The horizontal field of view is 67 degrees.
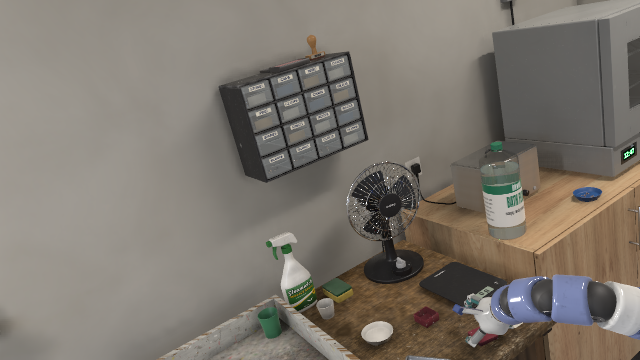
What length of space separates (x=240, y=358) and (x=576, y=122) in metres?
1.441

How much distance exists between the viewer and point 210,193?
154.8cm

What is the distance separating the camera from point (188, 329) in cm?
157.8

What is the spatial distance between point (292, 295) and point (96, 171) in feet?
2.264

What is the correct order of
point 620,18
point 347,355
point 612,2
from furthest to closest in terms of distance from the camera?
point 612,2 > point 620,18 > point 347,355

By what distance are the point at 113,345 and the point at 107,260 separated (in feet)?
0.873

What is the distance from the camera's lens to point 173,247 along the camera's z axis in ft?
4.956

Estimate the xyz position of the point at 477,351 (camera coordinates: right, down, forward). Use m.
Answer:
(0.397, 0.432, 1.227)

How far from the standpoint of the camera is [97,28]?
1310mm

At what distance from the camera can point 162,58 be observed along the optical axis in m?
1.409

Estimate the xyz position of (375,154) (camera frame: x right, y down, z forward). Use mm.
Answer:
(214, -98, 1875)

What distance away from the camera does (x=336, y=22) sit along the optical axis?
1.696 m

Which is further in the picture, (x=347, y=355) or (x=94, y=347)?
(x=94, y=347)

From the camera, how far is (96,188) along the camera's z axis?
1368 millimetres

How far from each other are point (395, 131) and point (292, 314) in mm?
858

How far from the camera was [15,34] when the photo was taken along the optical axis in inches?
47.87

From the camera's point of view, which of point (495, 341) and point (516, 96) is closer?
point (495, 341)

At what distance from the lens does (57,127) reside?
1295 mm

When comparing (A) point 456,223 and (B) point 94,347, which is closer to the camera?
(B) point 94,347

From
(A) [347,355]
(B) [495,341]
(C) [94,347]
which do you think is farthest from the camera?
(C) [94,347]

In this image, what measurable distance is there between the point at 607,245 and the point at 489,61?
912mm

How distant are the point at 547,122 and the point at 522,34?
1.159 feet

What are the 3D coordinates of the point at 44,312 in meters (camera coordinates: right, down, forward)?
(-0.761, 0.366, 1.346)
